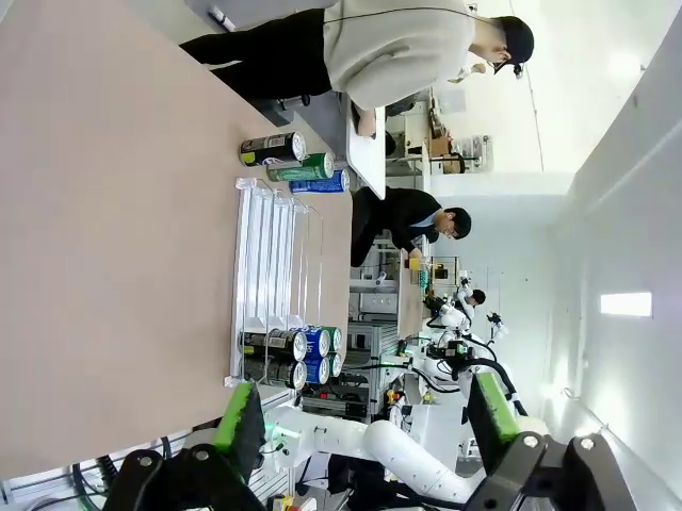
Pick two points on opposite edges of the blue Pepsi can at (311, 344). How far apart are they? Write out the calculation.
Real size ≈ 6.1 cm
Edge pixels: (310, 326), (313, 358)
Size in pixels = √((313 − 310)² + (358 − 326)²) = 32 px
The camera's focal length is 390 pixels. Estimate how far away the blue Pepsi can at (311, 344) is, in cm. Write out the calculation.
Distance from the camera = focal length × real size ÷ size in pixels = 390 × 6.1 ÷ 32 = 74.3 cm
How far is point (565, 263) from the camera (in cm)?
423.0
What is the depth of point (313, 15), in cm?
107.6
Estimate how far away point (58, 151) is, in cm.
33.5
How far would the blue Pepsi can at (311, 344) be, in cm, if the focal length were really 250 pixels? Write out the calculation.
Distance from the camera = focal length × real size ÷ size in pixels = 250 × 6.1 ÷ 32 = 47.7 cm
